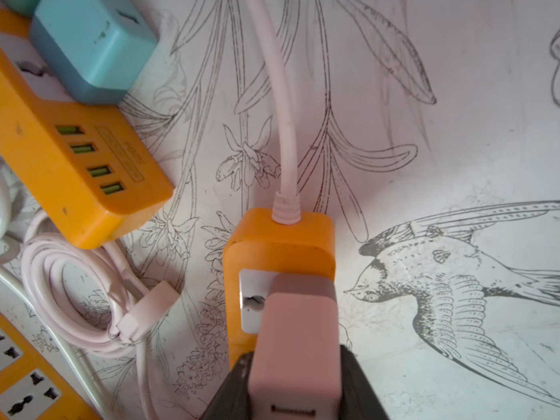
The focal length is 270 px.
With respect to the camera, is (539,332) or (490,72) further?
(539,332)

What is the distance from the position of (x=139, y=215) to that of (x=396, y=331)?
0.155 m

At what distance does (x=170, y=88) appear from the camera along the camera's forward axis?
0.153 m

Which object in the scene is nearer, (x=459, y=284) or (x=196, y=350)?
(x=459, y=284)

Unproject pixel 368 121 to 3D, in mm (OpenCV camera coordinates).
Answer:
(42, -39, 127)

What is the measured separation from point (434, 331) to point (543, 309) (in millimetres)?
51

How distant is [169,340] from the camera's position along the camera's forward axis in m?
0.211

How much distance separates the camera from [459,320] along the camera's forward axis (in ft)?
0.457

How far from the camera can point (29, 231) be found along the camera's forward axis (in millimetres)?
212

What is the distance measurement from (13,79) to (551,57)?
0.224 meters

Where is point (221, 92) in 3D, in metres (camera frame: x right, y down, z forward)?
(-0.031, -0.058, 0.145)

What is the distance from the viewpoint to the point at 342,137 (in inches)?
5.21

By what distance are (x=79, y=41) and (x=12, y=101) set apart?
0.038 metres

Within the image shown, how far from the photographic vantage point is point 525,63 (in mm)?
104

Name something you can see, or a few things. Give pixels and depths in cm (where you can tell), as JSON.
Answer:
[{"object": "pink plug", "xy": [294, 346], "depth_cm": 7.9}, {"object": "coiled pink cable", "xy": [83, 295]}, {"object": "teal adapter", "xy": [91, 41], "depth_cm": 12.9}]

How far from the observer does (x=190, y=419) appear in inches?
9.08

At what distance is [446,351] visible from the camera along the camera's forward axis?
0.146 m

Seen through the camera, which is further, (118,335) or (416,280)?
(118,335)
